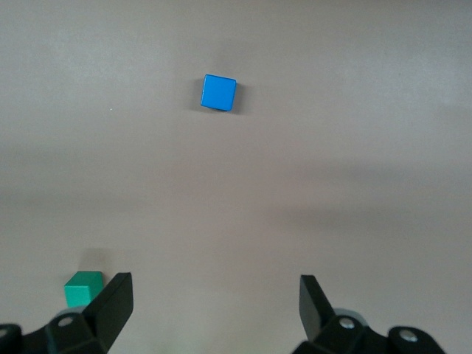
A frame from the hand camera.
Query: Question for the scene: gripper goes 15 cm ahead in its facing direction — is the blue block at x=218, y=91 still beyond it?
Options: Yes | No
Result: Yes
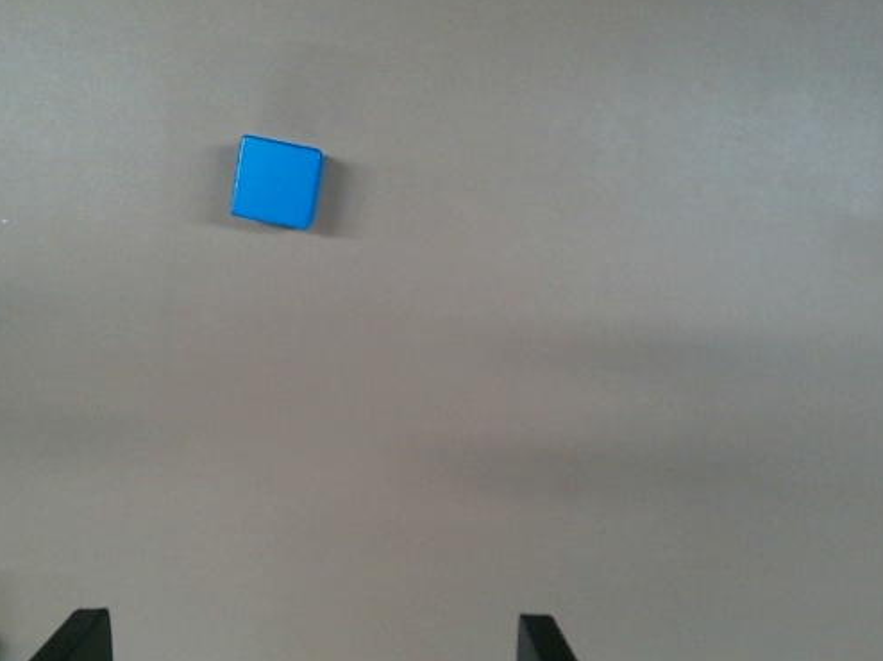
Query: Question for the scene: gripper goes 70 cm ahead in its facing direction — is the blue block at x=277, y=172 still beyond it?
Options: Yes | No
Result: No
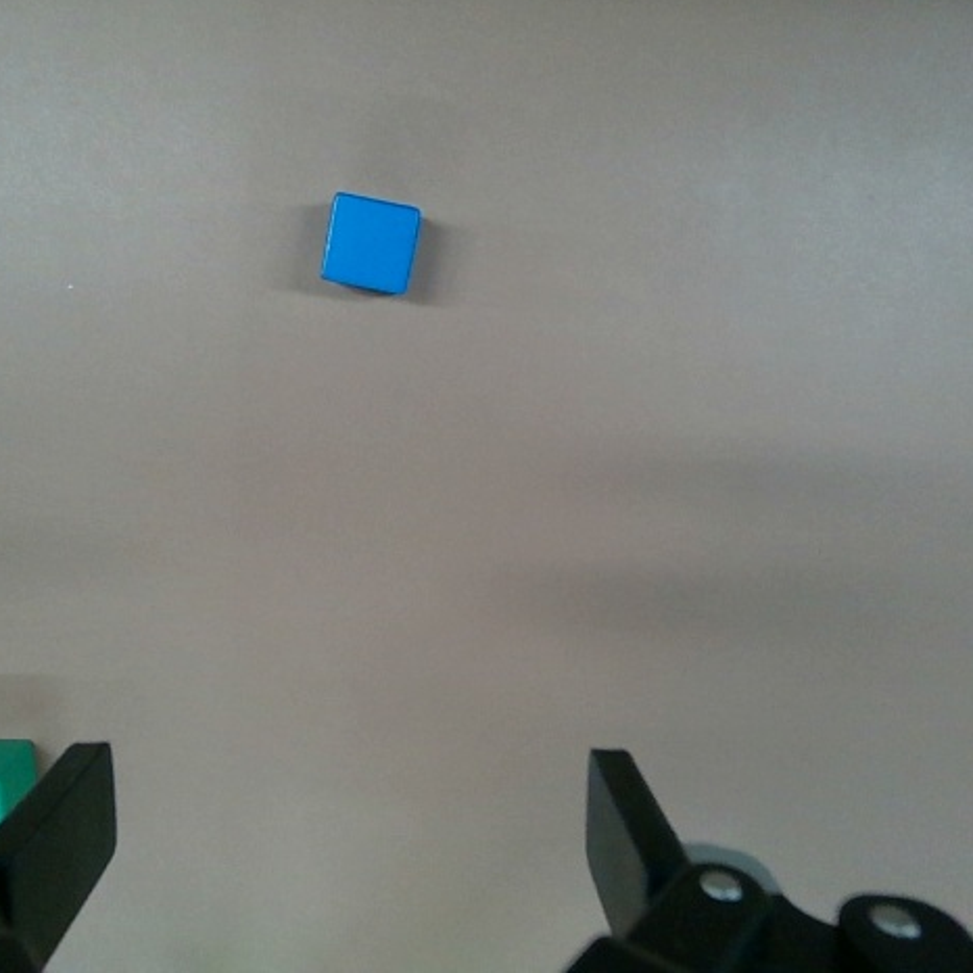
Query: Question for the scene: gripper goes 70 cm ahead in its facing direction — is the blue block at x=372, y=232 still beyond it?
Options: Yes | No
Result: No
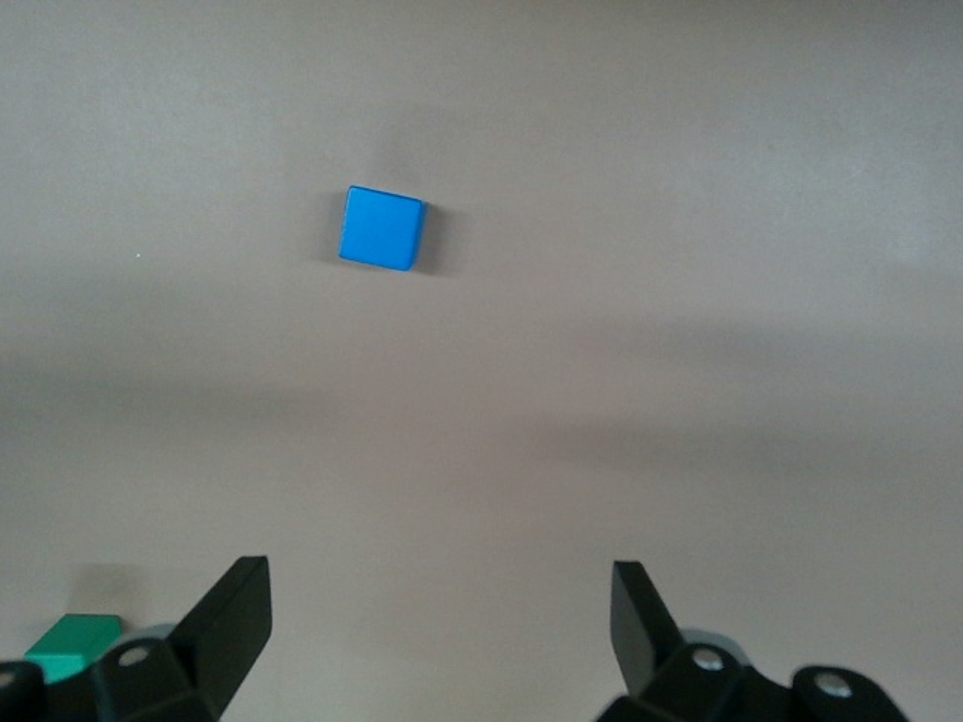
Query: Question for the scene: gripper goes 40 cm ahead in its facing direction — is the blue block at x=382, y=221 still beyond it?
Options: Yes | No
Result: No
